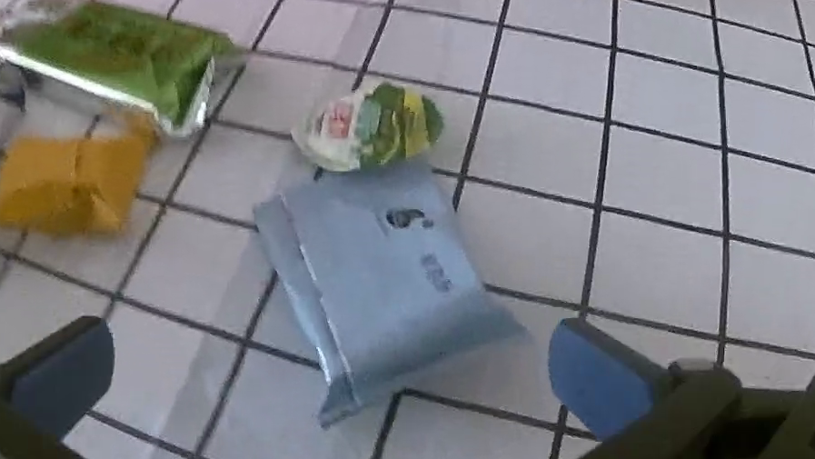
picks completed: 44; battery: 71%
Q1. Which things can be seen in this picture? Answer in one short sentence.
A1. There is a pale blue pack, a small green-and-white item, a green pack, an orange-yellow packet and two gripper fingers on a white surface with a dark grid.

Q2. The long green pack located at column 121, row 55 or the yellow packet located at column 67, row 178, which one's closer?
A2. The yellow packet.

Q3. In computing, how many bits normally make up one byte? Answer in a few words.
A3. Eight bits

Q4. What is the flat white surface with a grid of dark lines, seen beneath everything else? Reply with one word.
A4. Tiles

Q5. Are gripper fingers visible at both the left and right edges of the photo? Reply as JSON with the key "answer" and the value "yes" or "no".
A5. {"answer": "yes"}

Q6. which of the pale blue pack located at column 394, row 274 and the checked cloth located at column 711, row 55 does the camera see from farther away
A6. The checked cloth.

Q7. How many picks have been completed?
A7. 44 picks

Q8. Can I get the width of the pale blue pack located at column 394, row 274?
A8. 5cm.

